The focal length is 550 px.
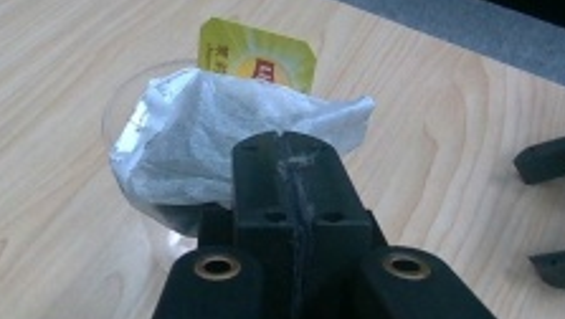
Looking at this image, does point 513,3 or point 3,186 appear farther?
point 513,3

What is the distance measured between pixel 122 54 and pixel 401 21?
3.728 ft

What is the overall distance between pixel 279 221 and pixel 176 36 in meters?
0.333

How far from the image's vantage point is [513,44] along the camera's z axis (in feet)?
4.511

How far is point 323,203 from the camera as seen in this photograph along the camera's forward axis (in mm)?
87

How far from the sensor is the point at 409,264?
78 mm

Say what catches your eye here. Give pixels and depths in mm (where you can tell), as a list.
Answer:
- sachet [198, 145]: 120 mm
- yellow tag [257, 54]

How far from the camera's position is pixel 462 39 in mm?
1376

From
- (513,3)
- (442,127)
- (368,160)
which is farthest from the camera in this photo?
(513,3)

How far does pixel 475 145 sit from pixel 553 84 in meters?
0.089

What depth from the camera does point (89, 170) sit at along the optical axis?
0.311 meters

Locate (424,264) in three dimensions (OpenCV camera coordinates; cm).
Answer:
(1.9, 1.4, 7.8)

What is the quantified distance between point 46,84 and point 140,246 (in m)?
0.144

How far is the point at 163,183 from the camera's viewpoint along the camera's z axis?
11.6 cm

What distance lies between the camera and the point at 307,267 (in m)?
0.082

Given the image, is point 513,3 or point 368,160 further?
point 513,3

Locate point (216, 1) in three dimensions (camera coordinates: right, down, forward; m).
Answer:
(-0.052, -0.122, 0.422)

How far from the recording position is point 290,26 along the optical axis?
41.0 cm
